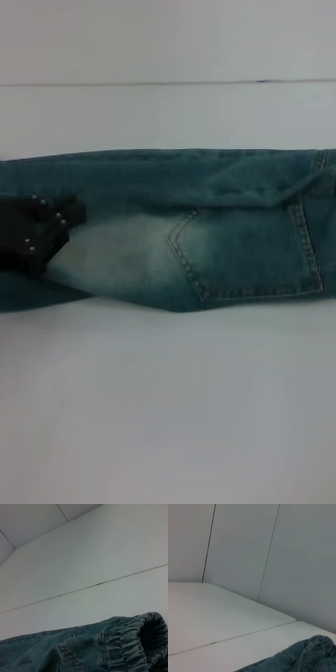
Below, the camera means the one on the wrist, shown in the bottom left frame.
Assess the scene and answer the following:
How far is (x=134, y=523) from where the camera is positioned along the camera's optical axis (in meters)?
0.582

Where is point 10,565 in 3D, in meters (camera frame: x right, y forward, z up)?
(-0.358, 1.025, 0.111)

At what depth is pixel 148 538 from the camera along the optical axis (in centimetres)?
47.5

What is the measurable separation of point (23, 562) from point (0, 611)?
35.0cm

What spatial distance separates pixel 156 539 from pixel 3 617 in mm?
438

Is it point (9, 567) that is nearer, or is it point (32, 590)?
point (32, 590)

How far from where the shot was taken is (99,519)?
0.782 m

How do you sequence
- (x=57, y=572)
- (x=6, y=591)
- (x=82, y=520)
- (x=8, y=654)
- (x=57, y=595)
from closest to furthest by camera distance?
(x=8, y=654) < (x=57, y=595) < (x=57, y=572) < (x=6, y=591) < (x=82, y=520)

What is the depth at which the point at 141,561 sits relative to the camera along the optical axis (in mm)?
419

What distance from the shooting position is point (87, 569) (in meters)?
0.525

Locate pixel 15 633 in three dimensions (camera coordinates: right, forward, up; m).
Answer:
(-0.154, 0.476, -0.104)

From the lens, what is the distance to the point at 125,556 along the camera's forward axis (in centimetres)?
47.1

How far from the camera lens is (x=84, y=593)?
0.443m

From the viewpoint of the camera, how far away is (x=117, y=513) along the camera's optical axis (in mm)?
719

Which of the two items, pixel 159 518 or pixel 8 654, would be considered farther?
pixel 159 518

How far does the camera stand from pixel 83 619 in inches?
14.87

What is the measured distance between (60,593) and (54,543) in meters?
0.426

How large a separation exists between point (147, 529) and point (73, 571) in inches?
8.26

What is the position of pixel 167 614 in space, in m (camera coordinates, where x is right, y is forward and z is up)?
(0.110, 0.287, -0.035)

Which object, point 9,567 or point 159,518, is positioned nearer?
point 159,518

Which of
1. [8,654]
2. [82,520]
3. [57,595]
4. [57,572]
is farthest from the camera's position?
[82,520]

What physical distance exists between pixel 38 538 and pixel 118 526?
0.560 metres

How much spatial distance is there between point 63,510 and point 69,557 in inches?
14.53
